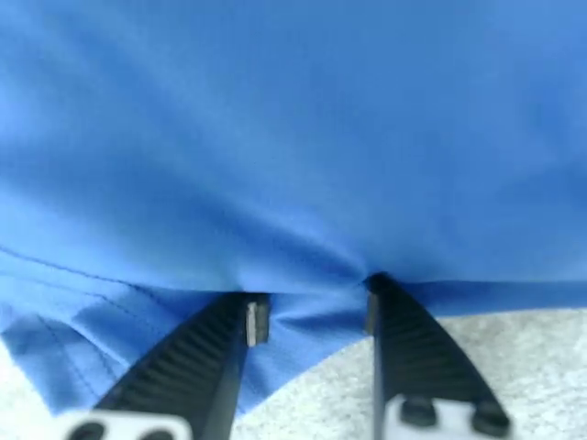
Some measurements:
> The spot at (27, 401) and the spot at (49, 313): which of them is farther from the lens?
The spot at (27, 401)
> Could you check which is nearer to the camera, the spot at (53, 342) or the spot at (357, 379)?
The spot at (53, 342)
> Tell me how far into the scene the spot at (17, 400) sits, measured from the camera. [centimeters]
Roughly 15.0 cm
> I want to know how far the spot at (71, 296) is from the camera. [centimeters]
Roughly 11.9 cm
